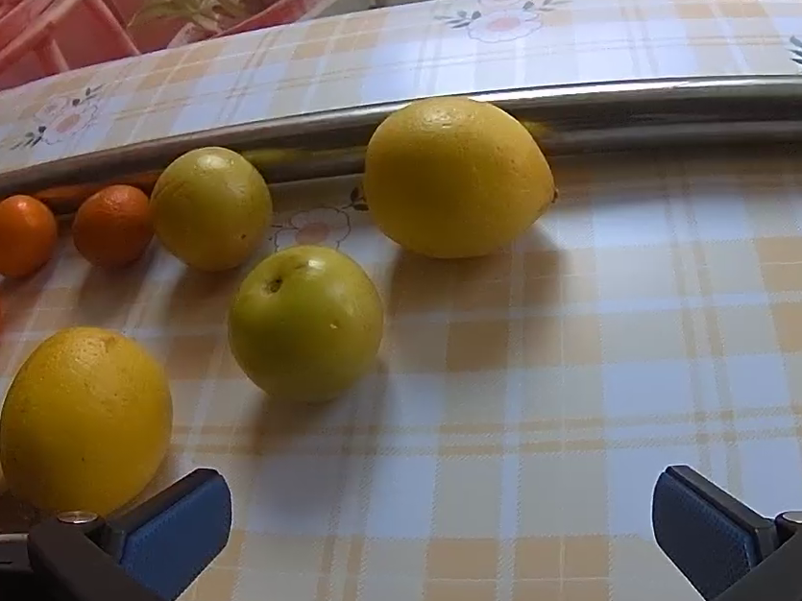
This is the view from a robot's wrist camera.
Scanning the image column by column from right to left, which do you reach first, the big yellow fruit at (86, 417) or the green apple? The green apple
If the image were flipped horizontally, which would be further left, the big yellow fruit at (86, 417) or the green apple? The green apple
